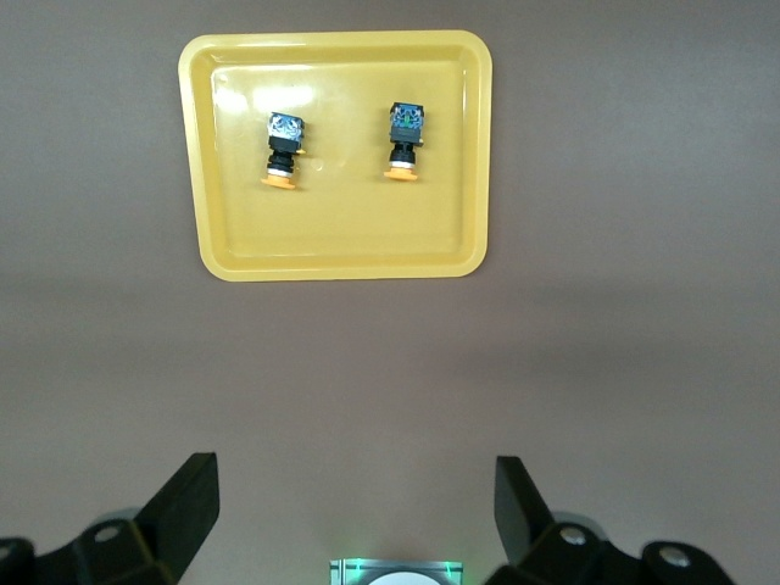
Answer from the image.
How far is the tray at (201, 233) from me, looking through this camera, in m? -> Its depth is about 0.542m.
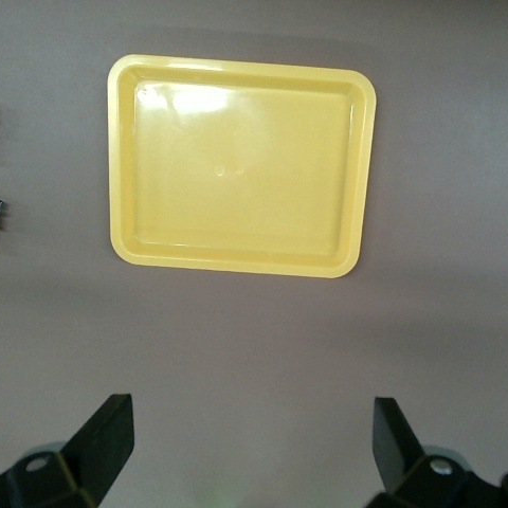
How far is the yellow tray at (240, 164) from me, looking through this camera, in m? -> Its depth is about 0.554m.
